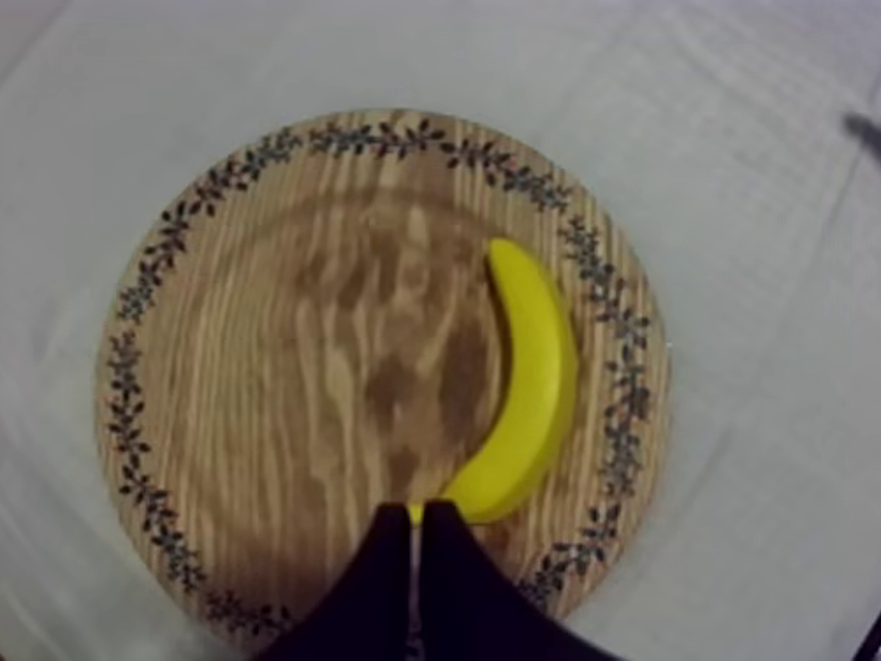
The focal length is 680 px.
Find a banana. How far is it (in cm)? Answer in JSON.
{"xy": [530, 380], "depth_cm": 33.5}
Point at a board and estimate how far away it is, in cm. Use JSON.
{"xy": [301, 371], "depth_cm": 38.5}
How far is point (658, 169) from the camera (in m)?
0.379
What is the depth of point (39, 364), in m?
0.417
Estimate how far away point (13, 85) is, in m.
0.459
